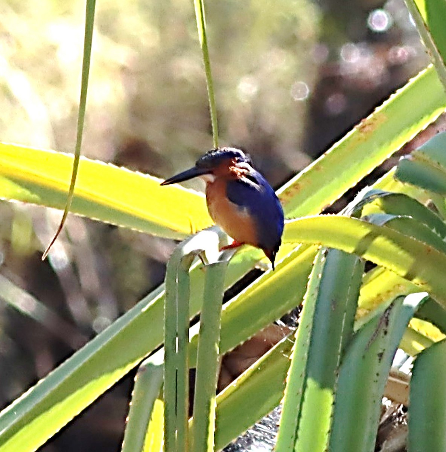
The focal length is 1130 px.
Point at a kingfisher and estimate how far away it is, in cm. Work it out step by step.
Position in the image: (239, 199)
Edge pixels: (203, 155), (277, 250)
Apparent span = sqrt((277 - 203)**2 + (250 - 155)**2) = 120 px
Actual span ~ 7.8 cm
Depth = focal length * actual span / apparent span = 1130 * 7.8 / 120 = 73.5 cm
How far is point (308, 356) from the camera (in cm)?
58.3
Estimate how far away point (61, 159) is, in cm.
74.1
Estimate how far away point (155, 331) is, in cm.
72.5
